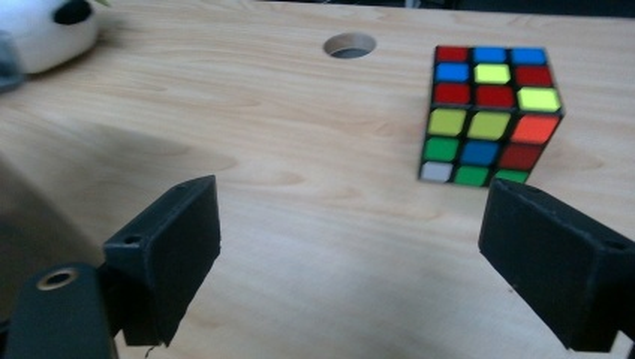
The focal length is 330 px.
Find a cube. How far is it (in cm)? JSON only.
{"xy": [496, 109], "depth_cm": 14.9}
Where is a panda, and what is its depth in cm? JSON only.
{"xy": [50, 26], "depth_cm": 29.8}
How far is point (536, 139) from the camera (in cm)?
15.5
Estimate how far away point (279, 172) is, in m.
0.211
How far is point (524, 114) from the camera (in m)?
0.147
